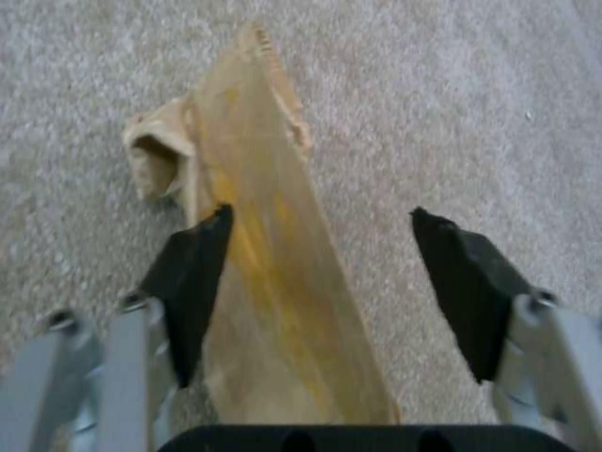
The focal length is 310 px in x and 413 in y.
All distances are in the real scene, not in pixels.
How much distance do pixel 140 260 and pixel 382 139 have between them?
15.1 centimetres

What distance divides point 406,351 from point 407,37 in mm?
177

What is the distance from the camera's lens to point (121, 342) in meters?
0.07

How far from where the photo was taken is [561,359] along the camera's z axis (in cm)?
6.3

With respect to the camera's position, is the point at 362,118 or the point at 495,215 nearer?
the point at 362,118

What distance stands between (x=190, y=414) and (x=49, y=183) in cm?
8.7

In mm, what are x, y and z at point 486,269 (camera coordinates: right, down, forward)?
(51, 9, 84)

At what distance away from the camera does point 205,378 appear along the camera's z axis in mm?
125

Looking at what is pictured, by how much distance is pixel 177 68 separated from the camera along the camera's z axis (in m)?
0.15

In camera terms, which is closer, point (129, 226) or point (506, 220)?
point (129, 226)

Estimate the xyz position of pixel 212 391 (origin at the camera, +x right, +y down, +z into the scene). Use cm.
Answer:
(-3.6, 5.0, 12.4)

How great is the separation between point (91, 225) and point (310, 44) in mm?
142

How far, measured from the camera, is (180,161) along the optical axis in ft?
0.41

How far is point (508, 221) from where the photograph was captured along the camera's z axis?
241 millimetres

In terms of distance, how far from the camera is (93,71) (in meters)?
0.13

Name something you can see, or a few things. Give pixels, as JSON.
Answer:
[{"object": "bag", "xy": [269, 263]}]

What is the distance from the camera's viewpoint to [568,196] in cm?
29.2

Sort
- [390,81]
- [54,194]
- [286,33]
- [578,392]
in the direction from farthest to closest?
1. [390,81]
2. [286,33]
3. [54,194]
4. [578,392]
